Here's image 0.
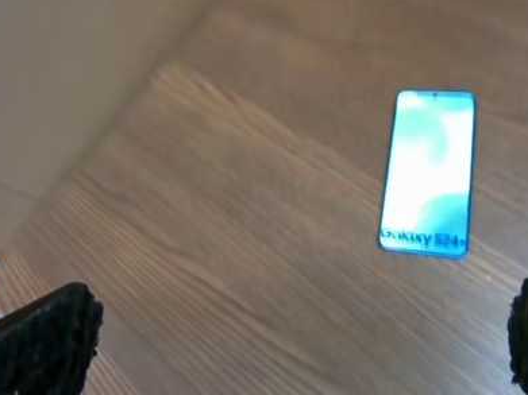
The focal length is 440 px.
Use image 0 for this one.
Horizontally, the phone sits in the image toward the right.
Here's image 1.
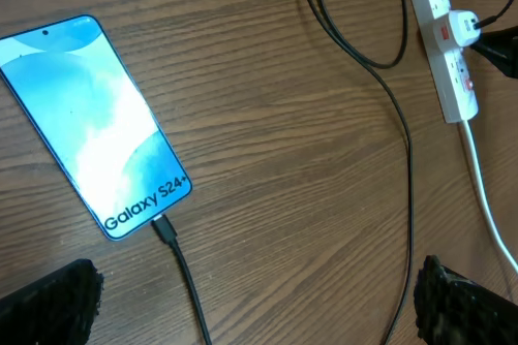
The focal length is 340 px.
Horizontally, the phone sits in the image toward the left.
